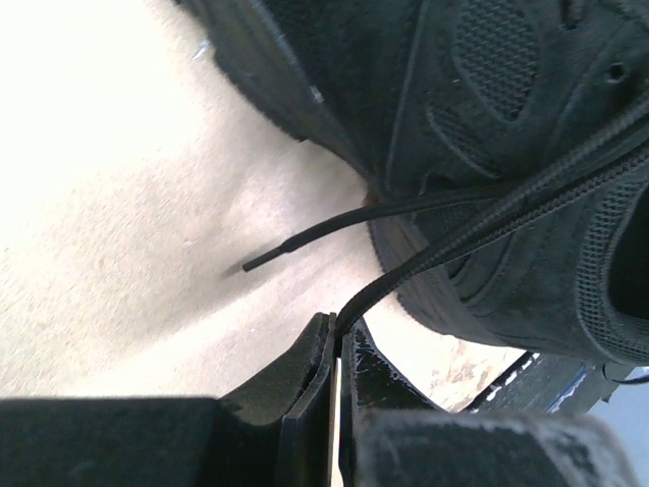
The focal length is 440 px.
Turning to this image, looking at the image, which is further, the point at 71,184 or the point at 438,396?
the point at 438,396

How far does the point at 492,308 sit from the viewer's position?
0.14 meters

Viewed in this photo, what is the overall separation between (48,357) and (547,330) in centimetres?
15.7

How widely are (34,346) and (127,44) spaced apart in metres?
0.09

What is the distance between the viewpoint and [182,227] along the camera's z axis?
14.9cm

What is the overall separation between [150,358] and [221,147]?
7.7 centimetres

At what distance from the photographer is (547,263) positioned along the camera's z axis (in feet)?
0.39

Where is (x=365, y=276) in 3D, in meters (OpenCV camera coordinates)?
(0.019, 0.015, 0.196)

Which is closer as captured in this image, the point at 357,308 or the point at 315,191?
the point at 357,308

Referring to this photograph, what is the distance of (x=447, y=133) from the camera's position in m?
0.11

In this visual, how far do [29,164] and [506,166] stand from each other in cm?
12.6

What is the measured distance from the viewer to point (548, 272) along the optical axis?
12.1 centimetres

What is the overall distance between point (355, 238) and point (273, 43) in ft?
0.30

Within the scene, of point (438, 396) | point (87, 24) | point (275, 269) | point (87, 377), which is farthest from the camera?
point (438, 396)

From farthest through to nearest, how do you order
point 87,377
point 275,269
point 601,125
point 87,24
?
point 275,269 > point 87,377 > point 87,24 > point 601,125

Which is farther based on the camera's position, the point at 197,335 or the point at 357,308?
the point at 197,335

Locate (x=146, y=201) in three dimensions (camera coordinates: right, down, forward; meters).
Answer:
(-0.055, -0.013, 0.141)

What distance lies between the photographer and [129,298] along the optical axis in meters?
0.15

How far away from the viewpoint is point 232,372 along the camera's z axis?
17.6 centimetres

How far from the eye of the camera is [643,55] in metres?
0.09

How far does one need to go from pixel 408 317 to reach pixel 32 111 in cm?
16.9

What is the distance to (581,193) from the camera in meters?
0.10

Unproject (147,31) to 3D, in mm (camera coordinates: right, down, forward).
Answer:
(-49, -60, 128)
